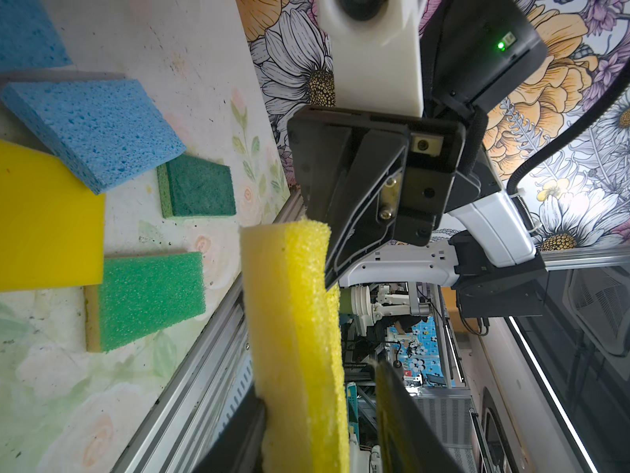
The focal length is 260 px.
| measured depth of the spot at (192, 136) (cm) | 36.4 |
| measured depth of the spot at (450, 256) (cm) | 42.6 |
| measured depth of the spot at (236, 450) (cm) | 6.1 |
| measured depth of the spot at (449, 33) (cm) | 16.4 |
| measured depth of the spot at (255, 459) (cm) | 7.2 |
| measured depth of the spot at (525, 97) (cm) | 56.5 |
